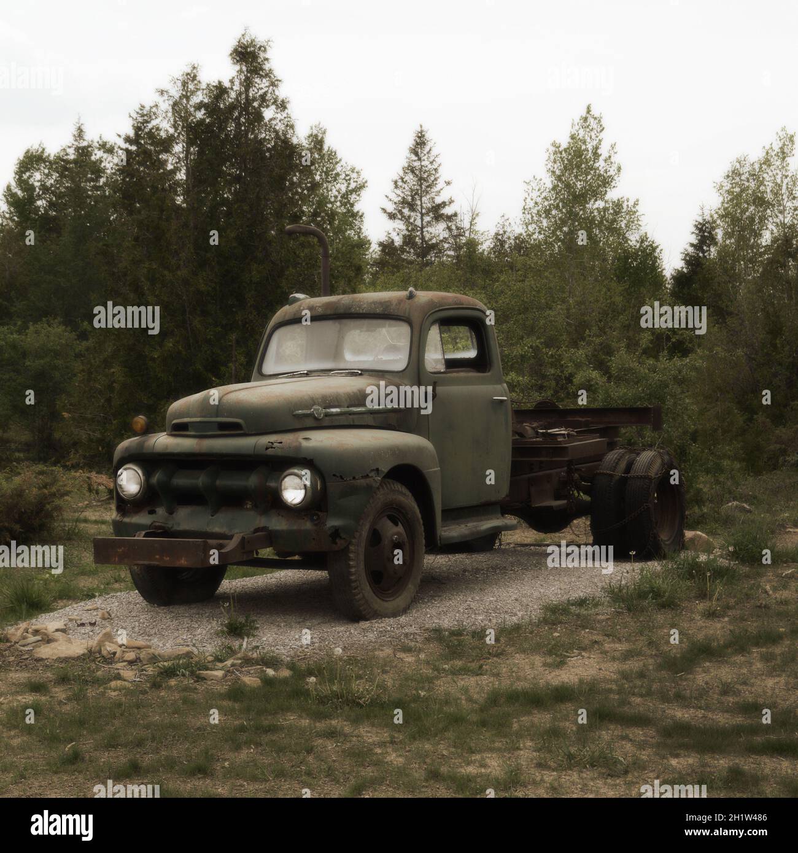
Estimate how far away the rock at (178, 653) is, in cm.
677.0
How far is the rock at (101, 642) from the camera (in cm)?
709.0
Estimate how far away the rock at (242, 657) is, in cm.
668.8
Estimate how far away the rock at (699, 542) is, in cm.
1145.3
